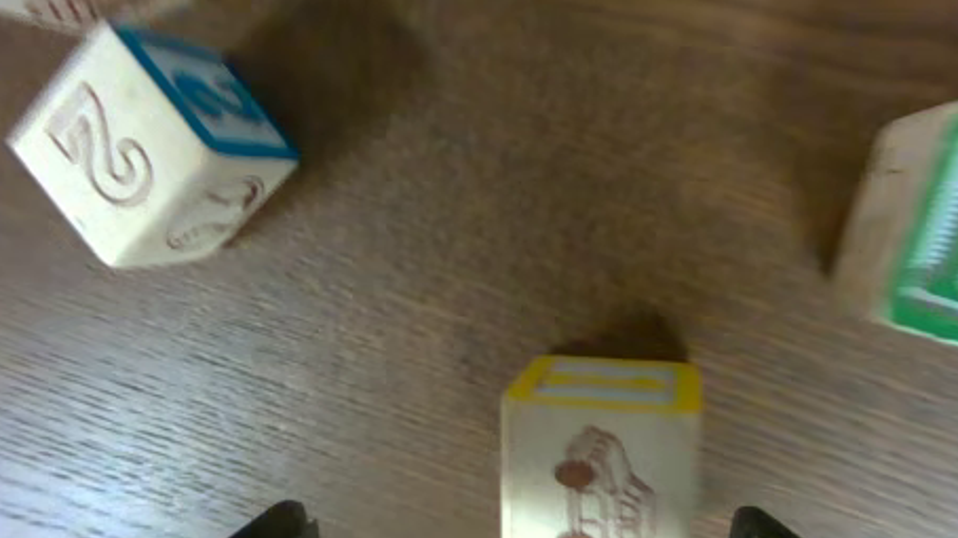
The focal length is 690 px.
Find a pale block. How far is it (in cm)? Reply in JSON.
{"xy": [152, 150], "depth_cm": 11.5}
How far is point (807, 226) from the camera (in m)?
0.120
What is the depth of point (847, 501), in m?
0.125
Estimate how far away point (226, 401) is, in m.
0.155
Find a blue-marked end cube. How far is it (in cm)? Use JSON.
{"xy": [190, 70], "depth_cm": 12.4}
